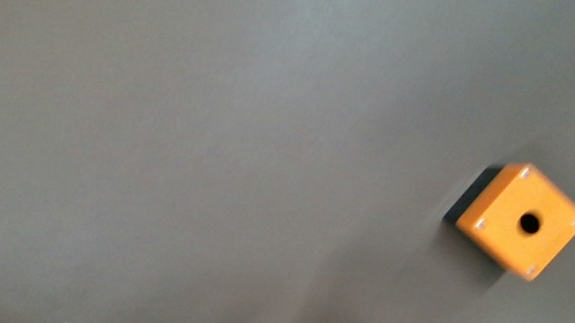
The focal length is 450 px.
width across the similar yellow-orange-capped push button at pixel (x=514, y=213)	9.9 centimeters
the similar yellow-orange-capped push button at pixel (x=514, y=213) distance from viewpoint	39.1 centimeters
